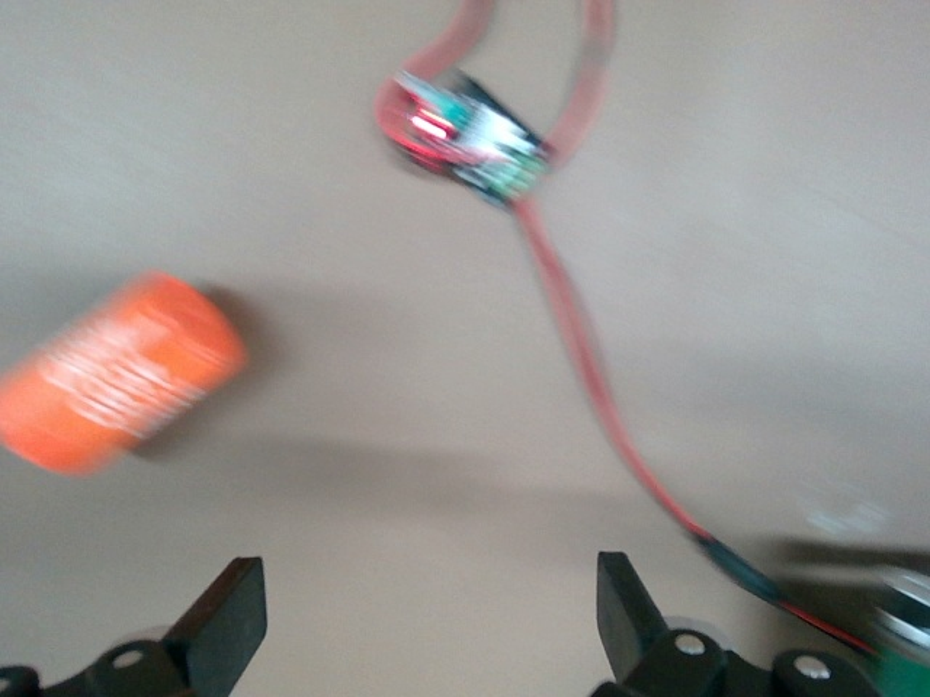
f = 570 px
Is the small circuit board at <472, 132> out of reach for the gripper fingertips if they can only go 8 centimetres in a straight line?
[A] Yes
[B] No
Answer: A
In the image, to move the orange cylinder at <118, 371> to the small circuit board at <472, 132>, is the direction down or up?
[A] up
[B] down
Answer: A
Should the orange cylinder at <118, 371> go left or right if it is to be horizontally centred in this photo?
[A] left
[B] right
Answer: B
